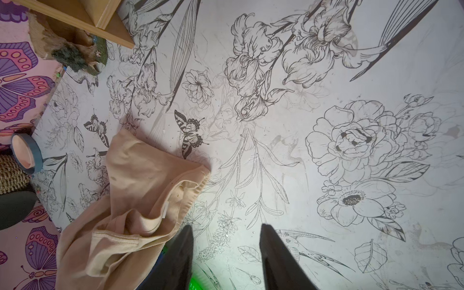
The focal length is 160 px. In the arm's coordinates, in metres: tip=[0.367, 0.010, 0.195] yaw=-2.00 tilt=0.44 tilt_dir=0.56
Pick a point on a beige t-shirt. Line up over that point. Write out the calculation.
Beige t-shirt: at (140, 196)
Spot straight below the gripper: (271, 150)
Gap right in the picture ≈ -0.223 m
Gap up in the picture ≈ -0.090 m
Picture right, in the arm's axes = (cos(yaw), sin(yaw)) = (cos(-2.00), sin(-2.00)) = (-0.416, -0.909)
Picture up, in the arm's axes = (-sin(yaw), cos(yaw)) = (0.909, -0.416)
Move = gap right · picture right + gap up · picture up = -0.223 · (-0.416, -0.909) + (-0.090) · (0.909, -0.416) = (0.011, 0.240) m
Target = tip + move = (0.367, 0.010) + (0.011, 0.240) = (0.378, 0.250) m
Length of the move = √(0.011² + 0.240²) = 0.240 m
Lined up before the move (within 0.02 m)? 0.240 ≥ 0.02, so no
